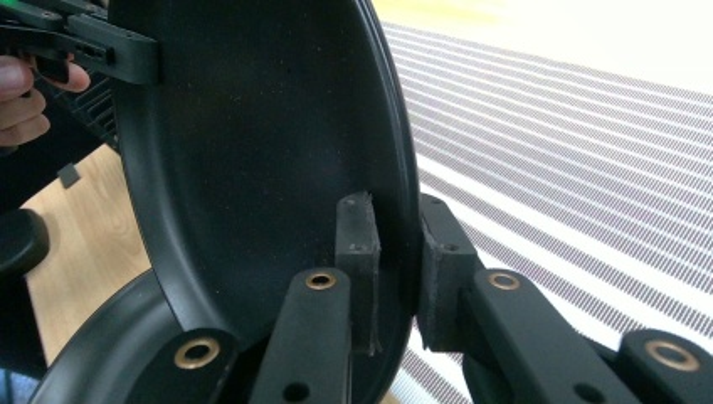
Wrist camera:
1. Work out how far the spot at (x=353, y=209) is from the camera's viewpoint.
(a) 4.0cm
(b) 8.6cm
b
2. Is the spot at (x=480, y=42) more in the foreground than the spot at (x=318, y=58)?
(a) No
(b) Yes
a
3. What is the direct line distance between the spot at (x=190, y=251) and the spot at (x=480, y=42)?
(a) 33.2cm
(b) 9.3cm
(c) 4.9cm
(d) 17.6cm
a
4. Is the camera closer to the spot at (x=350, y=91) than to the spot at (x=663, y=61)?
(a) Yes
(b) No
a
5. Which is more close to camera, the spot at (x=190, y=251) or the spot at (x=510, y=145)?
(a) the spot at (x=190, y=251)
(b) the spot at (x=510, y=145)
a
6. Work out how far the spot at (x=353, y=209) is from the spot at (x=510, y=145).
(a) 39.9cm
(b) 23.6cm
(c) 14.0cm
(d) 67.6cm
b
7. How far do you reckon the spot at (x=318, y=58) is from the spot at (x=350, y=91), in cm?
1.7cm.
